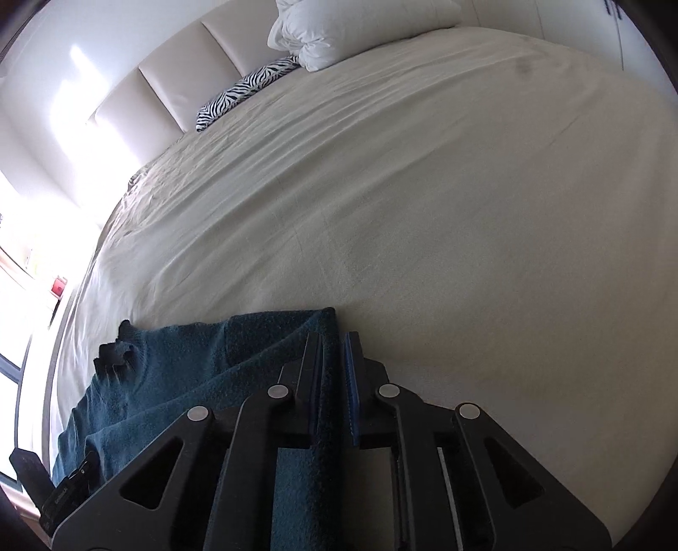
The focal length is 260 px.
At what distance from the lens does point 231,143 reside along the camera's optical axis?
0.47 meters

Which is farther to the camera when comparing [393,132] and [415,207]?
[393,132]

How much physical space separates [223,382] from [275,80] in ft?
4.09

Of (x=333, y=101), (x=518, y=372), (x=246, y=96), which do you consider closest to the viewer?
(x=518, y=372)

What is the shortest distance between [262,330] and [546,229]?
0.17 m

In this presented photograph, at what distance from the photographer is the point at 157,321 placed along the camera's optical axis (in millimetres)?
208

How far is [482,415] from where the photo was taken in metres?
0.06

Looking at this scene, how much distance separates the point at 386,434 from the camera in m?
0.06

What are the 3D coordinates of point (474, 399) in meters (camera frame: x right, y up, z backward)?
(0.057, -0.050, -0.086)

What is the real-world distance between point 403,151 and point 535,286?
0.466 ft

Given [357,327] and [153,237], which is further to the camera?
[153,237]

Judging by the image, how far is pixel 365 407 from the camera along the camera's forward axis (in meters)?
0.07

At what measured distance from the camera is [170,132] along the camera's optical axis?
117.9 centimetres

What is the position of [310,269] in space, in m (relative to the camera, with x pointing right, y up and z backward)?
(-0.014, 0.003, -0.158)

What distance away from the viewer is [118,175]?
4.090 feet

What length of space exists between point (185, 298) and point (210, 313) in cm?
4.6

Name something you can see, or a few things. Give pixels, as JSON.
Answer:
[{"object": "sweater", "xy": [178, 373]}]

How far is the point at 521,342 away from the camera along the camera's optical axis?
8.7 centimetres
